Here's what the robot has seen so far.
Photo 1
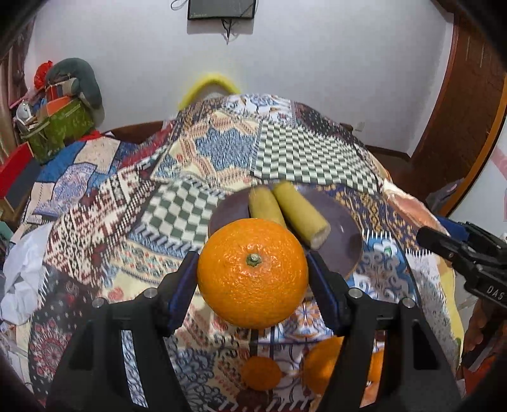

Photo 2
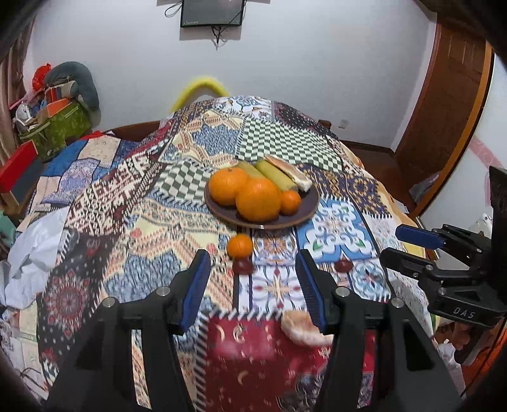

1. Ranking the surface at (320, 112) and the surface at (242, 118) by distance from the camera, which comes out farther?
the surface at (320, 112)
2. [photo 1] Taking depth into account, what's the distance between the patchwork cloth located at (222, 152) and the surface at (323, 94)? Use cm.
127.2 cm
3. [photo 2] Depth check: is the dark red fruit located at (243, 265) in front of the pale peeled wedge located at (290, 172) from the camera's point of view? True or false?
true
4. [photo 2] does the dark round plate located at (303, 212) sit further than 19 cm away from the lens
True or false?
true
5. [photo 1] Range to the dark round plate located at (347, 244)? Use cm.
21.9 cm
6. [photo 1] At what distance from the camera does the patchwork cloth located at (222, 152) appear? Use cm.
36.3 cm
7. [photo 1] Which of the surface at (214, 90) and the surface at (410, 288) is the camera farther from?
the surface at (214, 90)
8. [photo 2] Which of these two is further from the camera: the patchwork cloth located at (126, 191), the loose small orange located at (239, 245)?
the patchwork cloth
